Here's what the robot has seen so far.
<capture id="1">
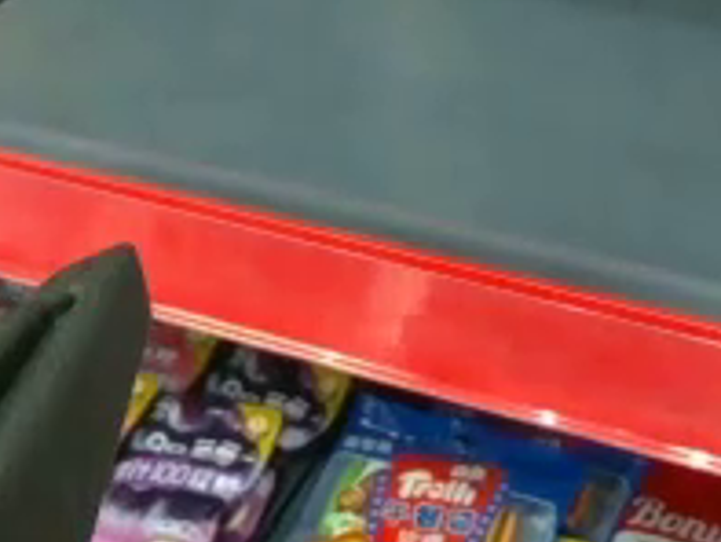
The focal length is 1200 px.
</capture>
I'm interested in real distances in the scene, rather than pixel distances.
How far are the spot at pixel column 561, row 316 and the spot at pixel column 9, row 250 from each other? They're about 7.1 inches apart.
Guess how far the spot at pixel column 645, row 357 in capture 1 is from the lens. It's roughly 12.0 inches from the lens.
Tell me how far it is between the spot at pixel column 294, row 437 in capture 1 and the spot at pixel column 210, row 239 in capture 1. Just about 18.7 inches.
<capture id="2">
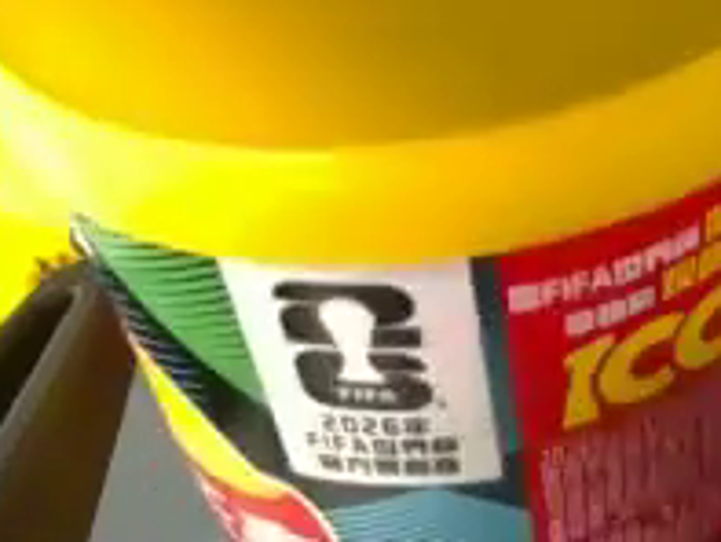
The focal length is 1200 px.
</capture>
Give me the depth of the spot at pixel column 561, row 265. Approximately 2.6 inches.
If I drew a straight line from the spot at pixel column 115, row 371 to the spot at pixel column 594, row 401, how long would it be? Approximately 2.2 inches.
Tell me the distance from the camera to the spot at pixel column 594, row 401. Around 3.0 inches.
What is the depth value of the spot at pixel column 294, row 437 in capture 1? I'd estimate 32.1 inches.
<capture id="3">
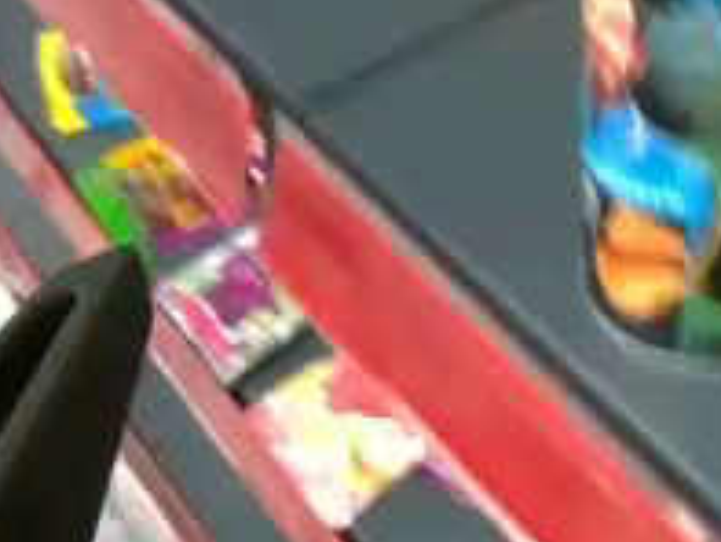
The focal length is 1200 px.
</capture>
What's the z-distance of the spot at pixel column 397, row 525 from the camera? 28.6 inches from the camera.
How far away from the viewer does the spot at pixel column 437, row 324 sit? About 11.9 inches from the camera.
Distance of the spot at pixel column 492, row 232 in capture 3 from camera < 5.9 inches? no
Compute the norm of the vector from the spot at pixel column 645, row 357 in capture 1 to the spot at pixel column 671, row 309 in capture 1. approx 0.6 inches
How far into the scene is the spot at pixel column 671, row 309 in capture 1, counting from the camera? About 12.0 inches.
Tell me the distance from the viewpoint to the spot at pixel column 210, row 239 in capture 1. Around 14.0 inches.
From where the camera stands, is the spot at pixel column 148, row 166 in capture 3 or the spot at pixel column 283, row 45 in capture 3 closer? The spot at pixel column 283, row 45 in capture 3 sits closer.
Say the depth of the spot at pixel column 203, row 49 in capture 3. 14.8 inches, roughly.
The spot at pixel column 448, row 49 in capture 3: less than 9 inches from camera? no
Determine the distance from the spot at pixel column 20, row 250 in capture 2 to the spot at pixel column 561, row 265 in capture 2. About 11.4 inches apart.
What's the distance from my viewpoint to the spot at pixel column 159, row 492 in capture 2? Somewhere near 12.0 inches.
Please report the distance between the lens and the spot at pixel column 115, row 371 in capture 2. 4.6 inches from the camera.
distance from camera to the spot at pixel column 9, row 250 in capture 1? Approximately 15.4 inches.
